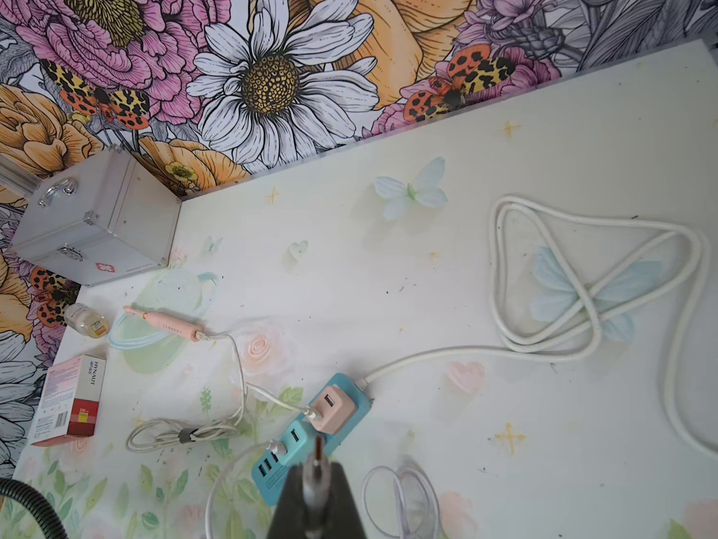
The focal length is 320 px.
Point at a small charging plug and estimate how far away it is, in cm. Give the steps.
Pixel: (333, 404)
Opposite edges: (315, 428), (345, 393)
Apparent span = √((345 - 315)² + (428 - 393)²) = 46 px
Physical span ≈ 4.4 cm
Distance from the camera = focal length × physical span / apparent span = 320 × 4.4 / 46 = 30.6 cm
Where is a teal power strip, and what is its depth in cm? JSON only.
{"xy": [269, 470], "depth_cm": 38.0}
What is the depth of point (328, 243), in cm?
50.2
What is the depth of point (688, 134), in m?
0.349
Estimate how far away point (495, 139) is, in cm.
44.5
